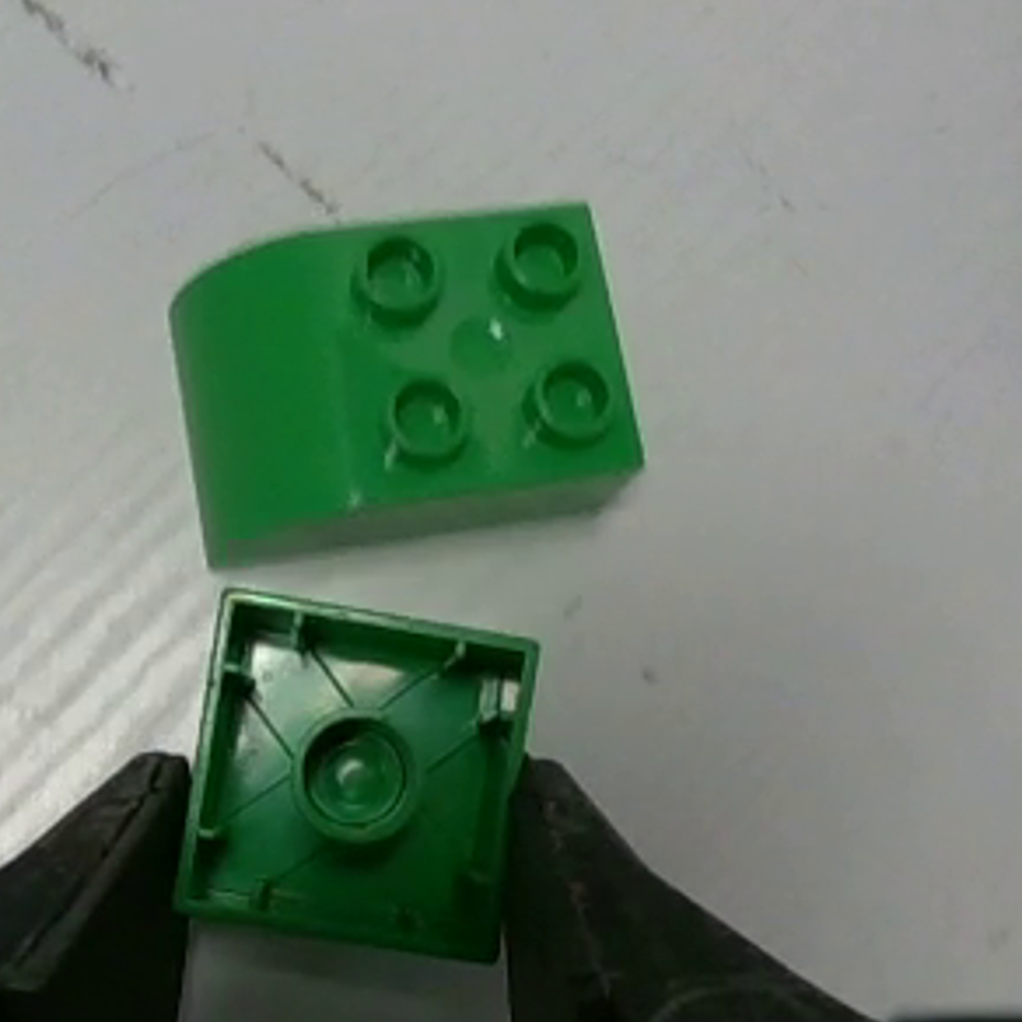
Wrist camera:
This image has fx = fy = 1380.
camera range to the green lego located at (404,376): 14.3 centimetres
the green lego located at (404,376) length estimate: 4.9 centimetres
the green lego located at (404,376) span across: 3.3 centimetres
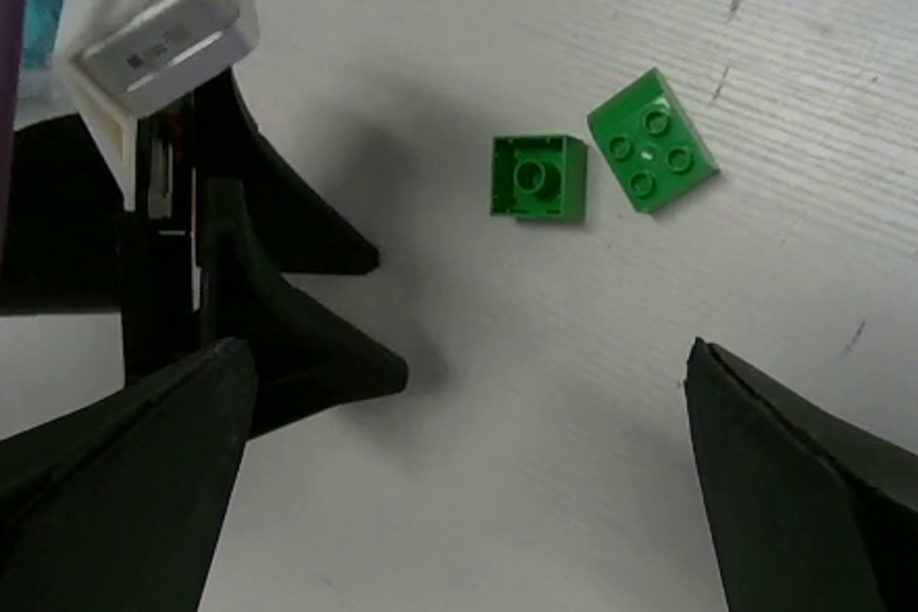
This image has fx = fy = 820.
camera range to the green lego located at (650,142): 29.8 centimetres
